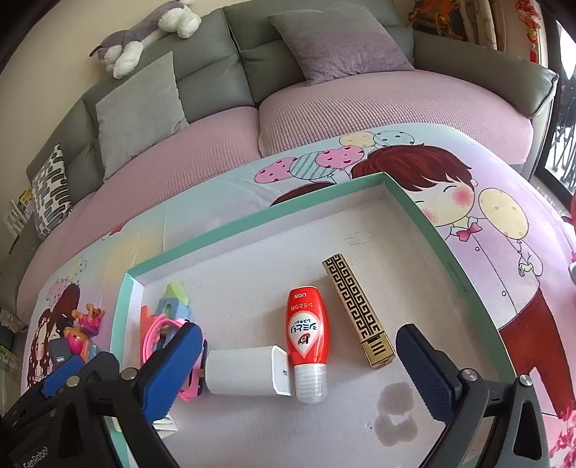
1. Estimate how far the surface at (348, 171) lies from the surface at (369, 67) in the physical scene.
Around 0.630 metres.
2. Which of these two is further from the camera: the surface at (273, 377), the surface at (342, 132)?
The surface at (342, 132) is further.
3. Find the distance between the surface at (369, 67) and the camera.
It's about 0.598 metres away.
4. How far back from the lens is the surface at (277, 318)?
Roughly 0.165 metres.
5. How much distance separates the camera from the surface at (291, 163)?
About 0.307 metres.
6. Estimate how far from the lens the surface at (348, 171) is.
About 0.252 metres.
